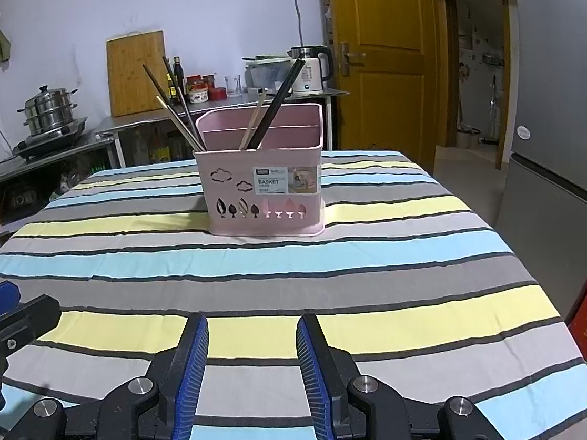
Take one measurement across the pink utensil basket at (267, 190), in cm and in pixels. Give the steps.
True size ≈ 13.9 cm
Opposite edges: (198, 171), (320, 169)
Size in the image = sqrt((320 - 198)^2 + (171 - 169)^2) = 122 px
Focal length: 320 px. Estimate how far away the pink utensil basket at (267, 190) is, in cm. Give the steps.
Depth = focal length * true size / size in the image = 320 * 13.9 / 122 = 36.5 cm
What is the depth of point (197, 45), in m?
1.52
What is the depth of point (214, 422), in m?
0.19
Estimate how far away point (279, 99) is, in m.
0.29
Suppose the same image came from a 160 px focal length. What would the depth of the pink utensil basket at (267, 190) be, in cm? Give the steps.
Depth = focal length * true size / size in the image = 160 * 13.9 / 122 = 18.2 cm
